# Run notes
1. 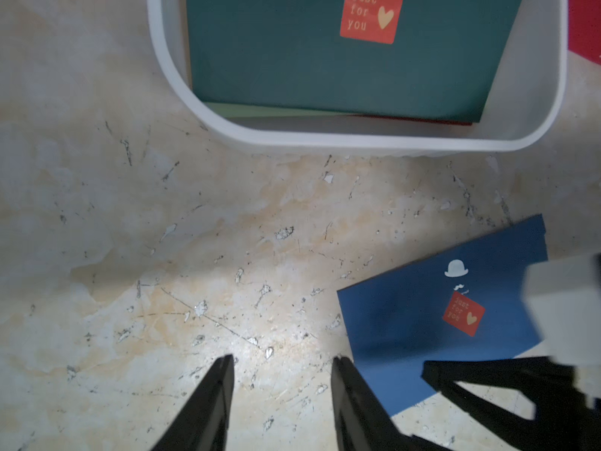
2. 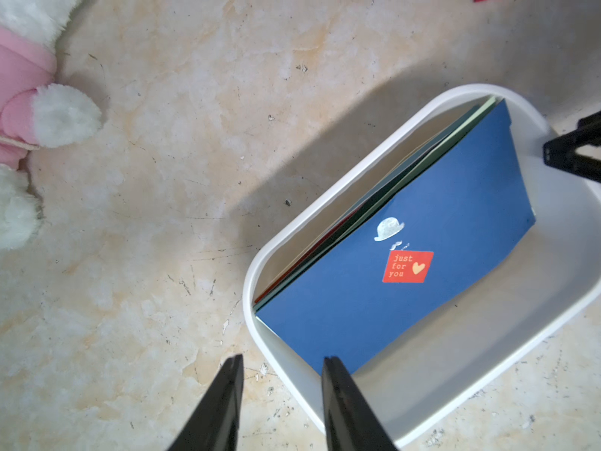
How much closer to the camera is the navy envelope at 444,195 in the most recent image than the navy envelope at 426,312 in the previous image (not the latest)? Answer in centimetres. 3.0 centimetres
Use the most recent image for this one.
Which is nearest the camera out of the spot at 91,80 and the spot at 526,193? the spot at 526,193
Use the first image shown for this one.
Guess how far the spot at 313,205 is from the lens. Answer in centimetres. 19.6 centimetres
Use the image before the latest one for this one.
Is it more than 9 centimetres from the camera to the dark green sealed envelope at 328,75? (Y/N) Y
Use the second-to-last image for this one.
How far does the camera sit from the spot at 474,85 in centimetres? 19.3 centimetres
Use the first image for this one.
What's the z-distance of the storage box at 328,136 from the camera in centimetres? 12.5 centimetres
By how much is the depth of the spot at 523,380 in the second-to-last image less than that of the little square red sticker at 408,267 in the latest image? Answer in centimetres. 5.7 centimetres
